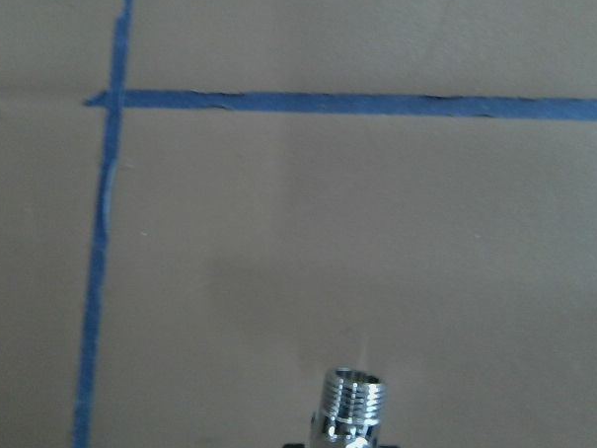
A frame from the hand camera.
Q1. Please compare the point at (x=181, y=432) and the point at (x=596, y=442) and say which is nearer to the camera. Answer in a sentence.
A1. When the point at (x=181, y=432) and the point at (x=596, y=442) are compared by distance to the camera, the closer is the point at (x=596, y=442).

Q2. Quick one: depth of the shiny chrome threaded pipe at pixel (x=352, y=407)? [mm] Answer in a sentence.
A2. The image puts the shiny chrome threaded pipe at pixel (x=352, y=407) at a depth of 173 mm.

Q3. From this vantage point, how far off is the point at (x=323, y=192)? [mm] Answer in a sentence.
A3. Looking through the camera, the point at (x=323, y=192) is about 225 mm away.

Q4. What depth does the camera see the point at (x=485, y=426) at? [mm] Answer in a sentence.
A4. The distance from the camera to the point at (x=485, y=426) is 203 mm.

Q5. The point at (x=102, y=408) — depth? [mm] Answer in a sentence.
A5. The estimated depth of the point at (x=102, y=408) from the camera is 237 mm.

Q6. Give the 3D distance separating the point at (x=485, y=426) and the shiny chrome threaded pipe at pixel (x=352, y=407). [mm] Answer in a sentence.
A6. From the point at (x=485, y=426) to the shiny chrome threaded pipe at pixel (x=352, y=407) it is 73 mm.

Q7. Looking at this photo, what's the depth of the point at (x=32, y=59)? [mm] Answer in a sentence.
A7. By my estimate, the point at (x=32, y=59) is 262 mm from the camera.

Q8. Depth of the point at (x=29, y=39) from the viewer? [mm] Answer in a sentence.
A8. Seen from the camera, the point at (x=29, y=39) lies at a depth of 263 mm.

